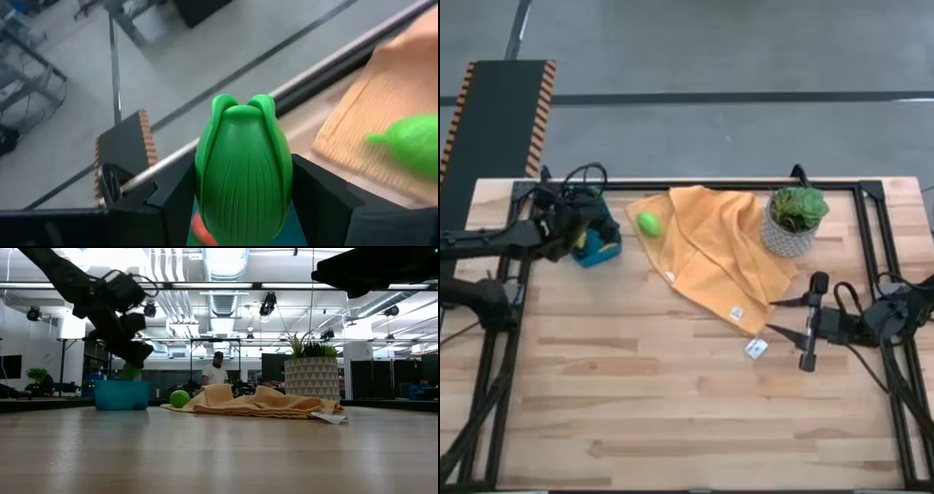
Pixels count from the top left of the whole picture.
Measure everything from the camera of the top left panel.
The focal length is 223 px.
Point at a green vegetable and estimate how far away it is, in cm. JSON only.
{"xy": [241, 179], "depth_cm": 8.3}
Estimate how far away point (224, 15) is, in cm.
236.7
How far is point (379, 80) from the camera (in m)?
0.240
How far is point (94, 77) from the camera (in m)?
2.683
